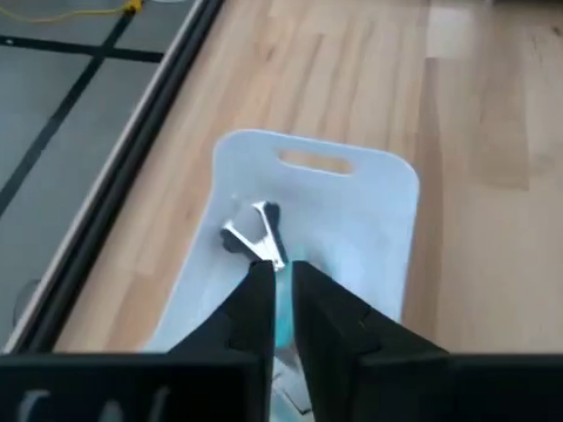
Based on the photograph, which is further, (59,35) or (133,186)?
(59,35)

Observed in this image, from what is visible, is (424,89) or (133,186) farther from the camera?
(424,89)

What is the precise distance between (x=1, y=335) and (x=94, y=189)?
1203 mm

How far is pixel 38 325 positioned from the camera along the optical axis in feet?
0.90

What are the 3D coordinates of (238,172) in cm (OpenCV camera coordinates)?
(-3.3, -2.9, 29.0)

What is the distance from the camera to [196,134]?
1.247ft

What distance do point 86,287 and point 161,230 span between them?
7.8 cm

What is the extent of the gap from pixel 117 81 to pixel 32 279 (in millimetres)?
1006

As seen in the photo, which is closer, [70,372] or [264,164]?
[70,372]

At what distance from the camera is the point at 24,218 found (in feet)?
4.61

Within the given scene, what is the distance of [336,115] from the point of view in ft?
1.26

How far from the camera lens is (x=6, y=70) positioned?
1.85 metres

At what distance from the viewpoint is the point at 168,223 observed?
1.087 feet

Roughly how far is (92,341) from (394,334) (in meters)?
0.28

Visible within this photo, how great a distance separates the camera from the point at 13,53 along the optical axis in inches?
75.61

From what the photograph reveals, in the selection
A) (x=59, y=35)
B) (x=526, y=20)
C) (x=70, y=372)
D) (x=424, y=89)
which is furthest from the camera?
(x=59, y=35)

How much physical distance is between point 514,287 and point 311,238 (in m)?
0.15

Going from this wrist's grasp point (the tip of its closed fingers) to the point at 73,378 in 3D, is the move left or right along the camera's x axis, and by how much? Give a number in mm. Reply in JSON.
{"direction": "left", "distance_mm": 20}

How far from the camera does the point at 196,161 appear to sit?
14.33 inches

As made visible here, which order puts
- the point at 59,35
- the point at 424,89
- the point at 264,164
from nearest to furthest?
the point at 264,164 → the point at 424,89 → the point at 59,35

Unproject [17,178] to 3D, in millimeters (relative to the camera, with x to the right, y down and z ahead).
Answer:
(-1113, -136, 1503)

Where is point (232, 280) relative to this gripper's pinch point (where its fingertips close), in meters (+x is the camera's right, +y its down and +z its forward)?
(-0.040, 0.035, 0.189)

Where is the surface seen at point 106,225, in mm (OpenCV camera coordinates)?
(-156, 13, 326)

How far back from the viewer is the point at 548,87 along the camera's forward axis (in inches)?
15.27

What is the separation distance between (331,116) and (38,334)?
0.32m

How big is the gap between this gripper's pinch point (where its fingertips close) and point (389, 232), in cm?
19.9

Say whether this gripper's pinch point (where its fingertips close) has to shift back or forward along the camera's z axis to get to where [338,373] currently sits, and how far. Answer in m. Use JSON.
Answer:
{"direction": "back", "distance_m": 0.042}
